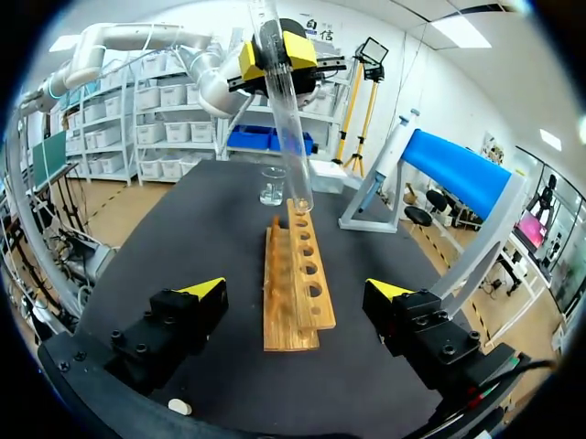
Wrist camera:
Please tell me the depth of pixel column 161, row 169 as seen from the camera. Measure in millimetres. No need to be exact. 1820
Please tell me the depth of pixel column 365, row 55 as seen from the camera. Measure in millimetres. No need to be exact. 1181
Please tell me the depth of pixel column 230, row 361 as seen from the camera. Measure in millimetres. No need to be exact. 171
Please tell me the depth of pixel column 411, row 224 as seen from the camera. Measure in millimetres. No need to be exact. 2124
Please tell me the depth of pixel column 406, row 205 as seen from the camera. Measure in millimetres. No need to be exact. 2095
Please tell me the depth of pixel column 308, row 230 as seen from the camera. Measure in millimetres. No need to be exact. 278
Let me know the depth of pixel column 175, row 256. Measure in millimetres. No need to be exact. 290
Pixel column 365, row 55 and pixel column 175, row 256: distance, in millimetres? No need to be exact. 1899
